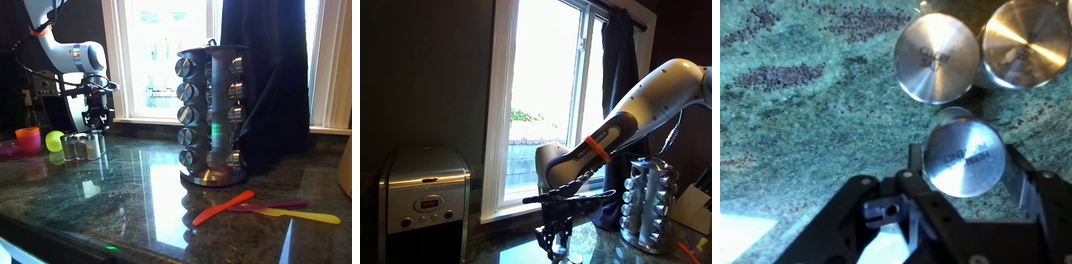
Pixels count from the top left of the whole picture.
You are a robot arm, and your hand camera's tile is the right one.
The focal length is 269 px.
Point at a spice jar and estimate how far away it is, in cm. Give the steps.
Pixel: (967, 170)
Edges: (926, 144), (1005, 164)
Size in pixels = √((1005 - 926)² + (164 - 144)²) = 81 px
True size ≈ 4.7 cm
Distance = focal length · true size / size in pixels = 269 · 4.7 / 81 = 15.6 cm
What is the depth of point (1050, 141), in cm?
23.5
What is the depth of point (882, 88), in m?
0.24
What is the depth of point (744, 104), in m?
0.25
